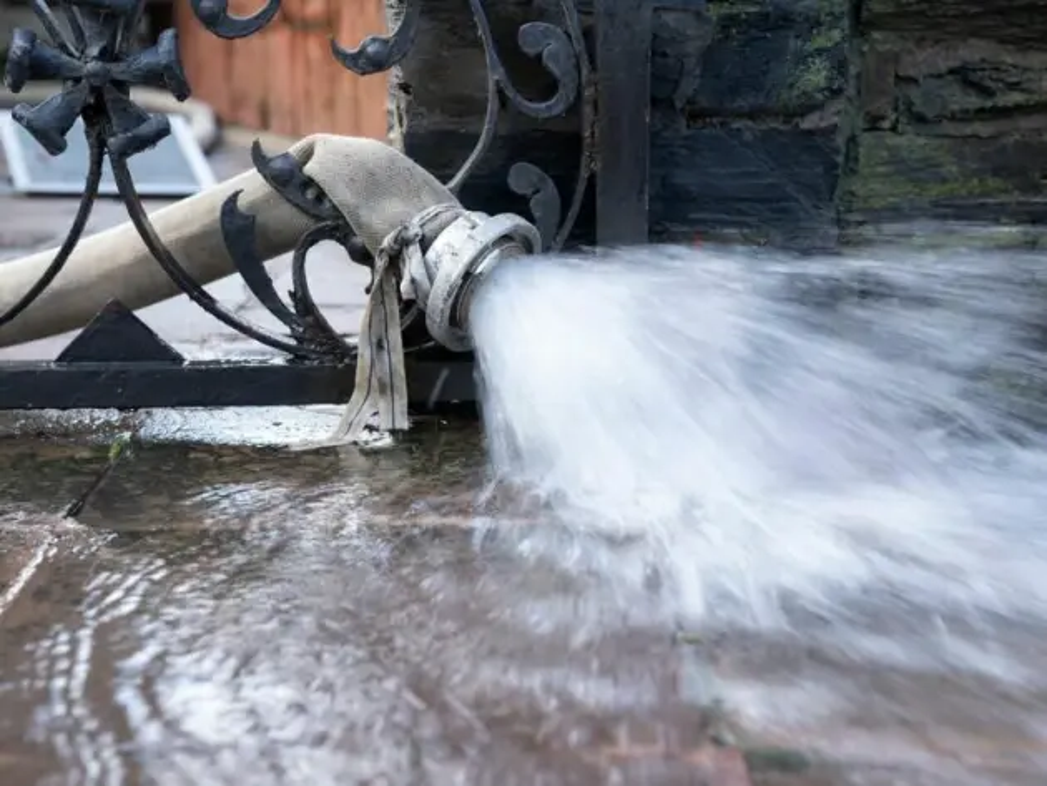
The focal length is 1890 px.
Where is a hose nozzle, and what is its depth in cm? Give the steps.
Location: (466, 270)
Opposite edges: (426, 326), (507, 213)
Size in the image = sqrt((507 - 426)^2 + (326 - 213)^2) = 139 px
Actual size: about 9.5 cm
Distance = focal length * actual size / size in the image = 1890 * 9.5 / 139 = 129.2 cm
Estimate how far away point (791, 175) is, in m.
1.472
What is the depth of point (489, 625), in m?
1.049
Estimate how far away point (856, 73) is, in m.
1.469
